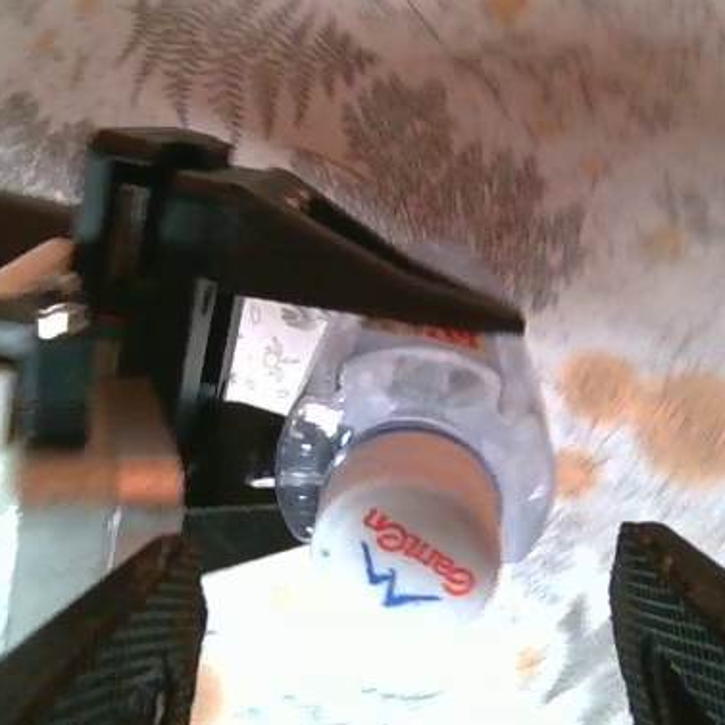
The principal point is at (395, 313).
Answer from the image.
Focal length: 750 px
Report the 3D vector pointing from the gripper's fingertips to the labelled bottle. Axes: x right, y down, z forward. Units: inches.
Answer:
(0.1, -0.4, 1.0)
